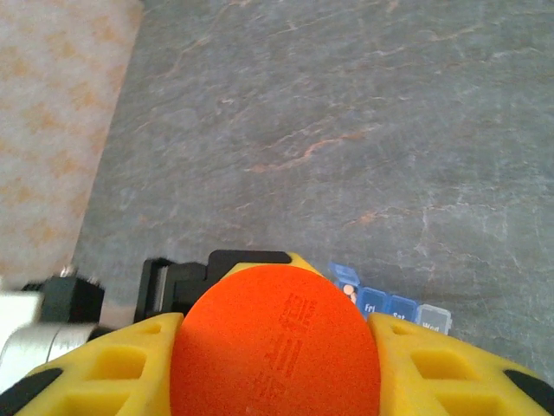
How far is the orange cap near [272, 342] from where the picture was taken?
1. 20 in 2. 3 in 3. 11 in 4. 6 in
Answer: 2
